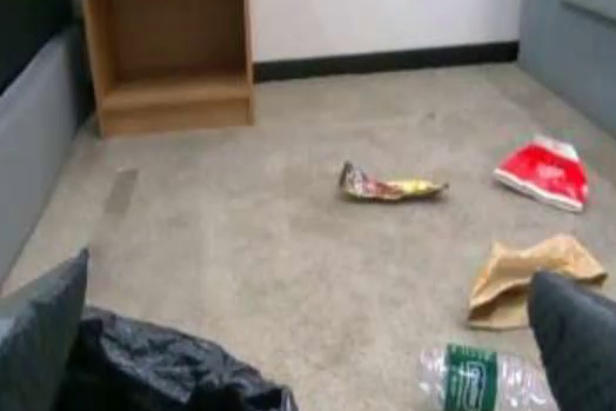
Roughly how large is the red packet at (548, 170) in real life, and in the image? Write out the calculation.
True span ≈ 11.3 cm
Edge pixels: (536, 198), (561, 142)
Span in the image = √((561 - 536)² + (198 - 142)²) = 61 px
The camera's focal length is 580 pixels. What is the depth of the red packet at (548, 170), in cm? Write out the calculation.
Distance from the camera = focal length · true span / span in the image = 580 · 11.3 / 61 = 107.4 cm
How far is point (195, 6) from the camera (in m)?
1.658
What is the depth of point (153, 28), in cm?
167.4
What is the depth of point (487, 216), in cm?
103.4
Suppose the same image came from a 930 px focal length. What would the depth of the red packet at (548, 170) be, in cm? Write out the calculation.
Distance from the camera = focal length · true span / span in the image = 930 · 11.3 / 61 = 172.3 cm
